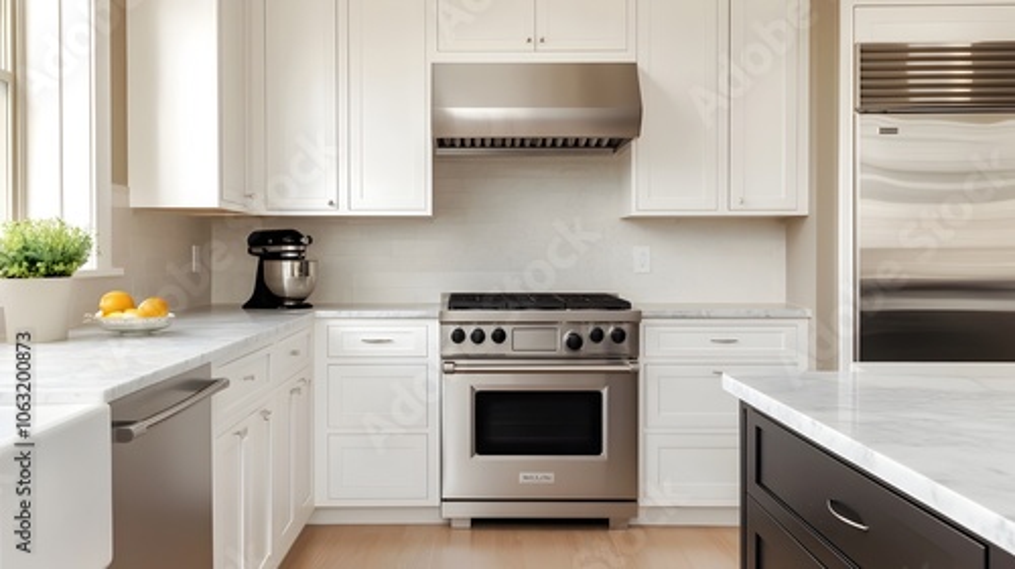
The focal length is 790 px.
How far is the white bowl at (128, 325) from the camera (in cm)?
225.0
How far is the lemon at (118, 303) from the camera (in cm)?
229.5
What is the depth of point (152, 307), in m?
2.314
